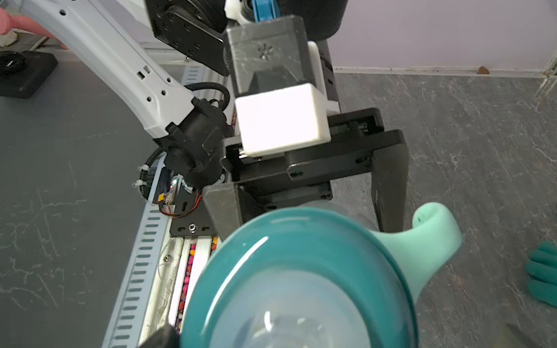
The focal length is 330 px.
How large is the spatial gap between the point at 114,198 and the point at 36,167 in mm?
147

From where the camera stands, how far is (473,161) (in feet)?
1.815

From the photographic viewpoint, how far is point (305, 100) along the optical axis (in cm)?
12.0

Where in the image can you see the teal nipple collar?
[386, 296]

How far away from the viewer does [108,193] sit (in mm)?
581

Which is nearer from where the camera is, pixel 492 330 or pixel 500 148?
pixel 492 330

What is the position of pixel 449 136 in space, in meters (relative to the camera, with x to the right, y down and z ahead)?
(0.328, -0.068, 0.585)

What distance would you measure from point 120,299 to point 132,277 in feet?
0.092

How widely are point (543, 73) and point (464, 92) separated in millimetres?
221

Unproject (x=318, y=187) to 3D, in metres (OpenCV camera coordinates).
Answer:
(0.026, 0.007, 0.201)

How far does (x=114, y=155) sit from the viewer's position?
61.8 centimetres

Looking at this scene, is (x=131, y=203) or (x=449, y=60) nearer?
(x=131, y=203)

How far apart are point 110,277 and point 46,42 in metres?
0.504

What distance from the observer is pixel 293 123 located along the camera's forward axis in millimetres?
122

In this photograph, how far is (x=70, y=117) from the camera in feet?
2.181

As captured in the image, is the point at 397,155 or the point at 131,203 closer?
the point at 397,155

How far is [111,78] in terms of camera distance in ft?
1.348

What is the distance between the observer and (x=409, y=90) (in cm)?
64.8
